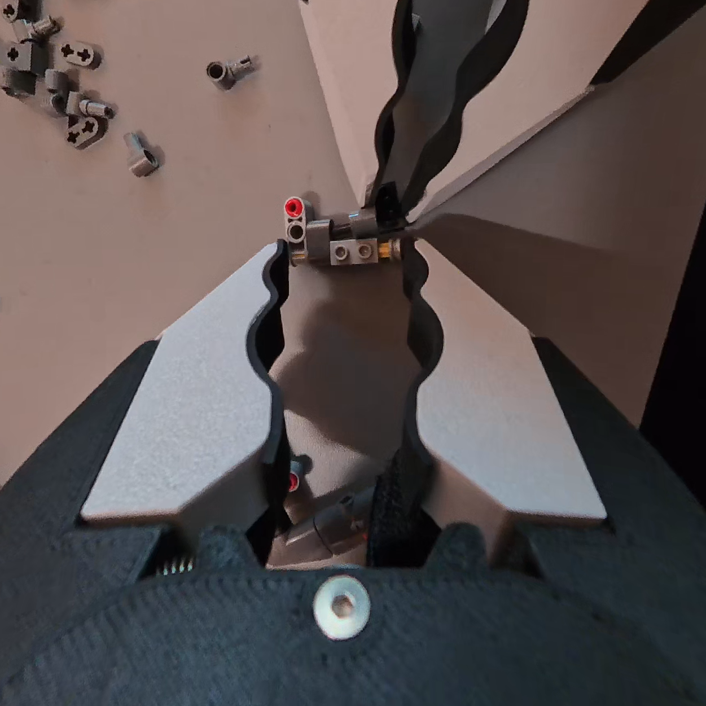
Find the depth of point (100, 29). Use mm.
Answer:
Point (100, 29) sits about 155 mm away.
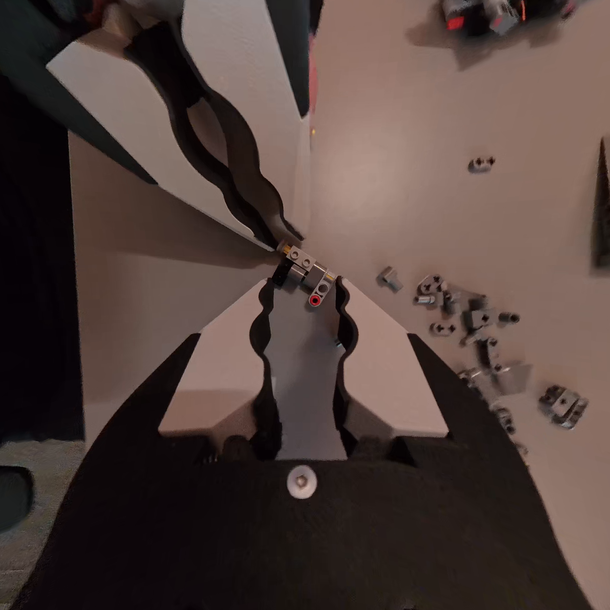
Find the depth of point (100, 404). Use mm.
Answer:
Point (100, 404) sits about 153 mm away.
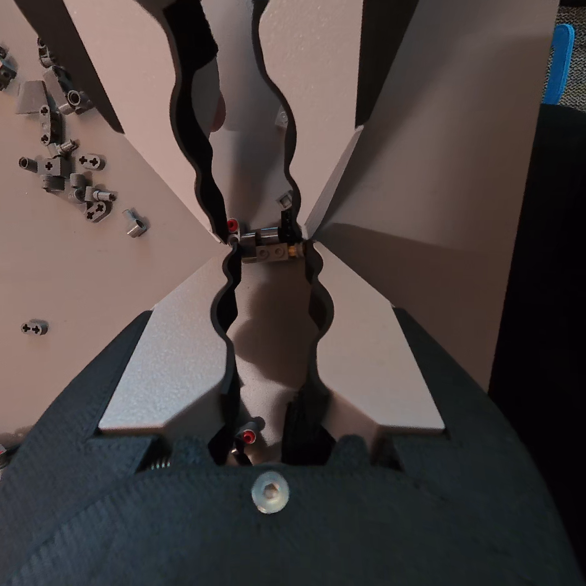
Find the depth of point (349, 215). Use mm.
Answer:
Point (349, 215) sits about 150 mm away.
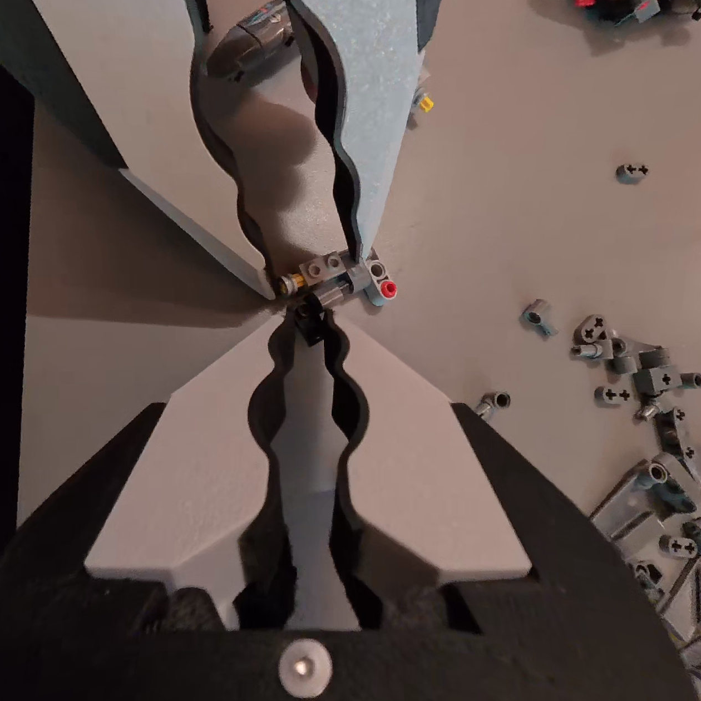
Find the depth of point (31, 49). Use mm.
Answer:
Point (31, 49) sits about 77 mm away.
